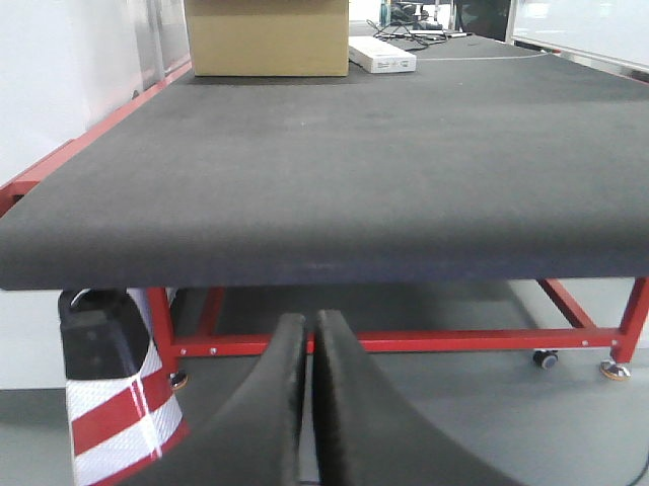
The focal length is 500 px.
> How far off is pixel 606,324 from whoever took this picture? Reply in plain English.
The camera is 1.63 m from pixel 606,324.
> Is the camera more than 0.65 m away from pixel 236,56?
Yes
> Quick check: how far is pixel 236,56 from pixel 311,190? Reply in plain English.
Roughly 0.90 m in a straight line.
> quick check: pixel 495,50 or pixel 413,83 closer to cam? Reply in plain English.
It looks like pixel 413,83 is nearer.
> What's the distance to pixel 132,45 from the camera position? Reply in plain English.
Close to 1.28 m.
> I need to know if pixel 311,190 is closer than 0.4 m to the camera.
No
